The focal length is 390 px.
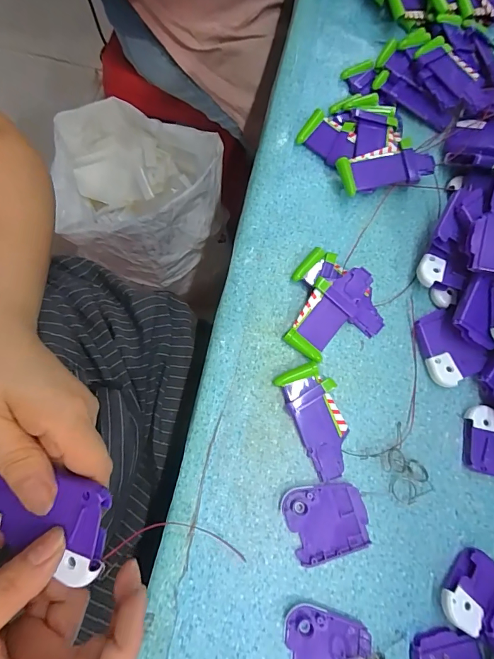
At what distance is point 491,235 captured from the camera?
11.96 inches

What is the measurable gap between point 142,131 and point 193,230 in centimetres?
24.1

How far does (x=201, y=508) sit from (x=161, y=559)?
0.145ft

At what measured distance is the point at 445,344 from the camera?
1.084ft

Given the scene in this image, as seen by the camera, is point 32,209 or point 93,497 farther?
point 32,209

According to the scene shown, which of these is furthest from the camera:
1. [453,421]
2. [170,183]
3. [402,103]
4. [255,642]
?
[170,183]

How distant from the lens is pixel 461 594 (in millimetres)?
269

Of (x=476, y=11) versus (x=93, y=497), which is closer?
(x=93, y=497)

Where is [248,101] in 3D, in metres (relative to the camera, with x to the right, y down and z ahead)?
(0.003, -0.388, 0.660)

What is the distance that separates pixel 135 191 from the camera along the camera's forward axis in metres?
0.78

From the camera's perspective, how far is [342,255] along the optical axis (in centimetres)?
36.3

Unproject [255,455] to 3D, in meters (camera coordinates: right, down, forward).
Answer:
(0.007, 0.100, 0.307)

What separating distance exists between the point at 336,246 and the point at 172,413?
0.24 metres

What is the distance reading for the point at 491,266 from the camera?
12.13 inches

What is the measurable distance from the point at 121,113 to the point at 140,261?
0.32 metres

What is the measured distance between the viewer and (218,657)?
26.8 centimetres

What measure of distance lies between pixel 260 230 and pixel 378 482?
0.784 feet

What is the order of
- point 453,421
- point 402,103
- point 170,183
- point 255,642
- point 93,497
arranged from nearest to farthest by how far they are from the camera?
point 93,497 < point 255,642 < point 453,421 < point 402,103 < point 170,183

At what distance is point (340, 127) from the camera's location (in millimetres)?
383

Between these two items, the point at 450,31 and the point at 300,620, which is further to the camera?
the point at 450,31

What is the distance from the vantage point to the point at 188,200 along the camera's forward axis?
2.365 ft

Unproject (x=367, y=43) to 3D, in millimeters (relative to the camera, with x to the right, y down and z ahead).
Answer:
(135, -320, 434)

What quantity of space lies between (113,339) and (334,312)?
0.774 feet
